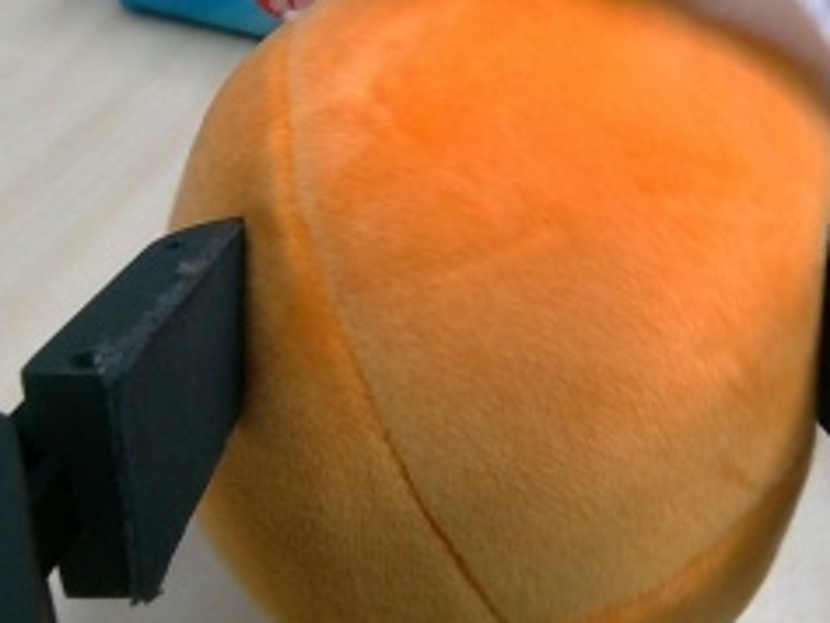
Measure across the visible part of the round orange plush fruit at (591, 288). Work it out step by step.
Real size ≈ 6.5 cm
Edge pixels: (250, 288), (821, 288)
Apparent size = 821 − 250 = 571 px
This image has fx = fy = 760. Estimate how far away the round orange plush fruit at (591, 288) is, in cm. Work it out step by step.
Distance = focal length × real size / apparent size = 760 × 6.5 / 571 = 8.7 cm
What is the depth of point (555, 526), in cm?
7.3
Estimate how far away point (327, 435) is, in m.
0.077
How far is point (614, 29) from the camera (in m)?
0.097
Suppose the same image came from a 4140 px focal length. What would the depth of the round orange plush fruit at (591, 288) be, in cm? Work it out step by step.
Distance = focal length × real size / apparent size = 4140 × 6.5 / 571 = 47.1 cm
